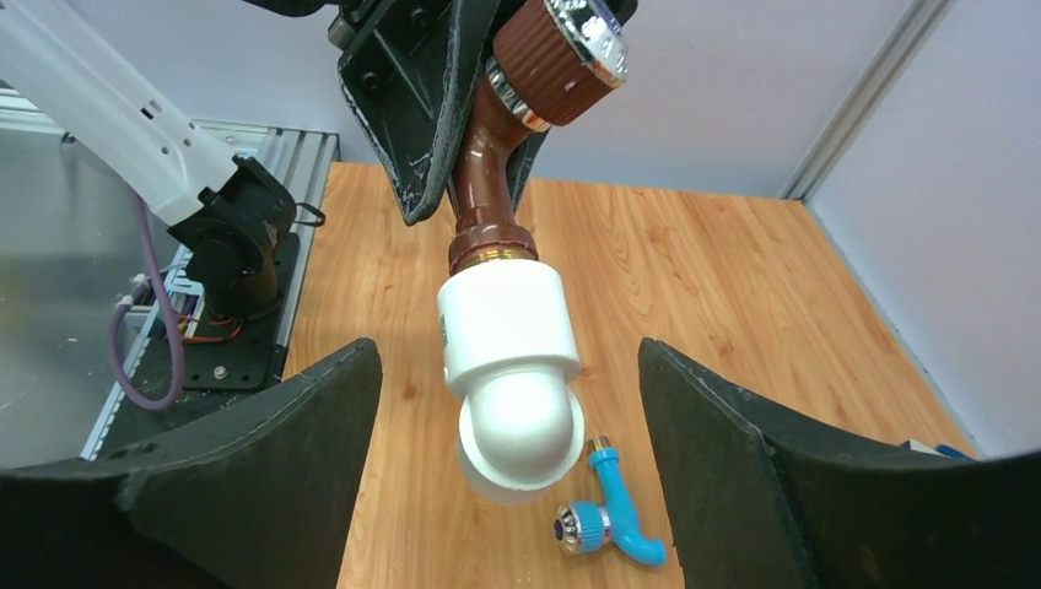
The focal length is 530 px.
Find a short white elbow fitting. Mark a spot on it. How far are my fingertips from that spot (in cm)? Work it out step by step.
Where the fingertips would meet: at (494, 355), depth: about 14.9 cm
Short white elbow fitting: at (507, 336), depth: about 13.2 cm
Forward = object depth - fingertip depth = 13.2 - 14.9 = -1.7 cm
Right of the fingertips: about 0.4 cm
Down from the fingertips: about -0.7 cm
Distance = sqrt(forward^2 + right^2 + down^2) = sqrt((-1.7)^2 + 0.4^2 + (-0.7)^2) = 1.9 cm
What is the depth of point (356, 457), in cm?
12.5
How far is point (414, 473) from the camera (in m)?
0.438
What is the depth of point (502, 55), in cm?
15.8
